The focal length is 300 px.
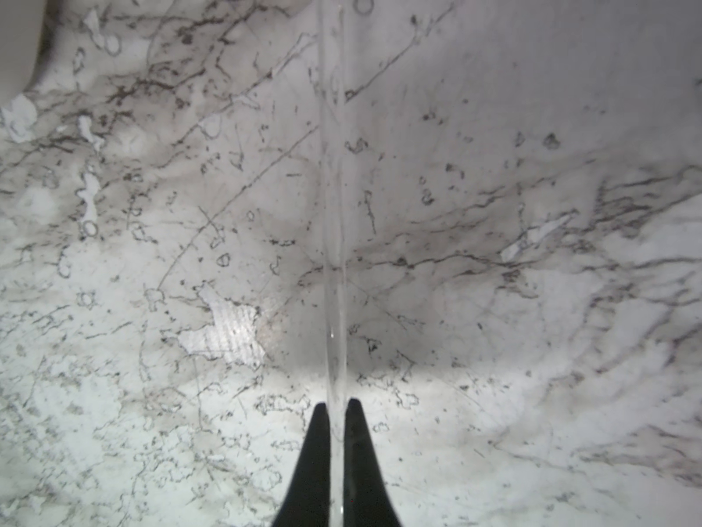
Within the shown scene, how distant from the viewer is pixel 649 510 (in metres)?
0.132

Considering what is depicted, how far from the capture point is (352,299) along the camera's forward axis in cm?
10.5

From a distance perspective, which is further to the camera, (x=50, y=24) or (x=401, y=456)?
(x=401, y=456)

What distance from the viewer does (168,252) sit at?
0.100 metres

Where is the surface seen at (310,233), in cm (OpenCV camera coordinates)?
(-1.4, -0.9, 9.8)

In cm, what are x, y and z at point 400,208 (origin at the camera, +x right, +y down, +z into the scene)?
(1.6, -1.7, 9.6)

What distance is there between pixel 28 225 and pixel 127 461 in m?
0.101

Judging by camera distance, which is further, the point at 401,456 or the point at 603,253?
the point at 401,456

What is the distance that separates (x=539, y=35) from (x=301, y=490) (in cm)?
12.2

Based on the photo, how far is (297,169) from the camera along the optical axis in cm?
9.2

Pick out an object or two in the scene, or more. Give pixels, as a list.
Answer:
- clear rod [333, 205]

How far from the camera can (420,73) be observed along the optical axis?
84mm

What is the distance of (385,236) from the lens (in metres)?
0.098

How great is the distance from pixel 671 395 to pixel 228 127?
0.578 ft

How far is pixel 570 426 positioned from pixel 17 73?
0.701 ft

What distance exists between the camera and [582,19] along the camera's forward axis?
0.081m

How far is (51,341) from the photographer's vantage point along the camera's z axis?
0.110m

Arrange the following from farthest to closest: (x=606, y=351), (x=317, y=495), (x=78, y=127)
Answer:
(x=606, y=351) → (x=78, y=127) → (x=317, y=495)
